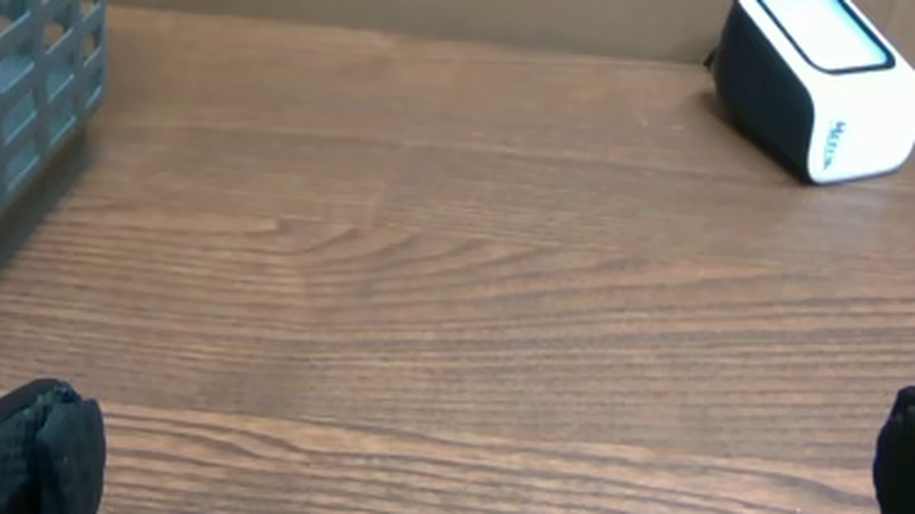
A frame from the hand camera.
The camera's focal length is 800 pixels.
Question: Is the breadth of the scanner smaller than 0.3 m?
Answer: Yes

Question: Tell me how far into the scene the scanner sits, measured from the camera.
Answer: Roughly 0.465 m

